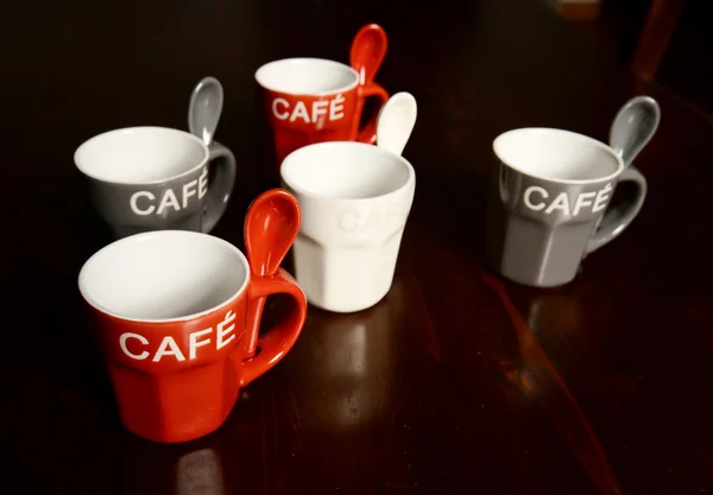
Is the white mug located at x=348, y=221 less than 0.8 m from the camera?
yes
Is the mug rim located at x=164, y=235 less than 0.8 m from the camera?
yes
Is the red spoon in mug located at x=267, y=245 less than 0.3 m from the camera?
no
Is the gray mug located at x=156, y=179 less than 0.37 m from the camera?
no
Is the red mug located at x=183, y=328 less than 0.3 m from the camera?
no
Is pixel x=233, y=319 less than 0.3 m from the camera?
no
